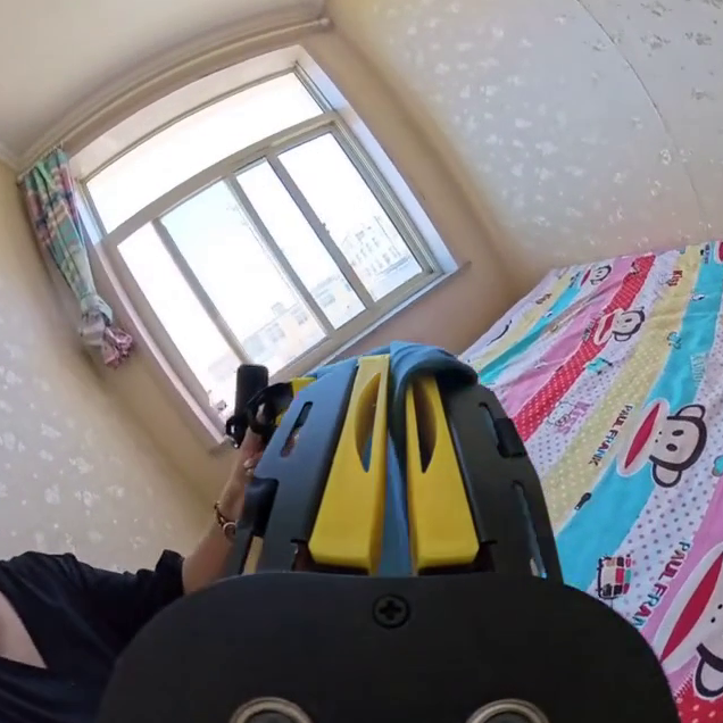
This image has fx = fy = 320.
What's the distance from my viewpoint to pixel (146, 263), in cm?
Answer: 153.1cm
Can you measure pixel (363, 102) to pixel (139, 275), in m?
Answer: 1.678m
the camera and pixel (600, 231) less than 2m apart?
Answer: yes
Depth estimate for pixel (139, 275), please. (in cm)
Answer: 152.1cm
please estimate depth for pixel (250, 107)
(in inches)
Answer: 64.6in
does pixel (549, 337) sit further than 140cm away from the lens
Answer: no
